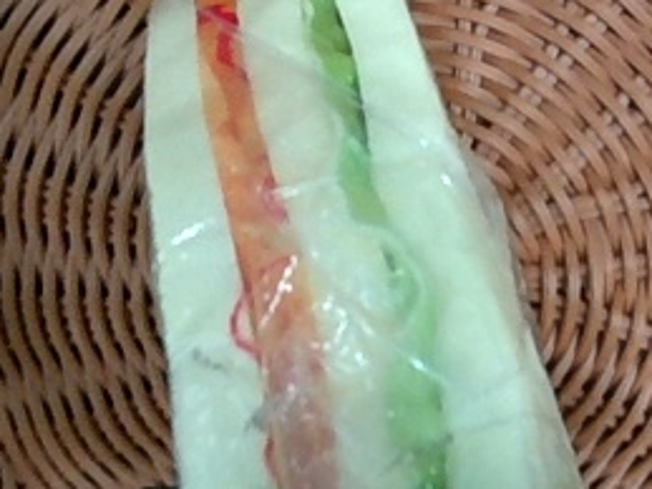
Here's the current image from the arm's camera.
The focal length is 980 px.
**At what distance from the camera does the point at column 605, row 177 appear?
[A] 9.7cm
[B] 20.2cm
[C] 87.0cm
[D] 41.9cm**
[B] 20.2cm

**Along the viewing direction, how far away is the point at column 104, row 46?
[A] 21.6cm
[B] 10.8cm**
[A] 21.6cm

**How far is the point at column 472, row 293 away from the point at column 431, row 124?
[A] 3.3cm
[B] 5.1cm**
[A] 3.3cm

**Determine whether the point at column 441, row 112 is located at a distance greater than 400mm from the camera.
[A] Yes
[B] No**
[B] No

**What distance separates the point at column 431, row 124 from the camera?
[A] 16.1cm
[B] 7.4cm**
[A] 16.1cm

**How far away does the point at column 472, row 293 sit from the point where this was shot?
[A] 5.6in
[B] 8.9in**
[A] 5.6in

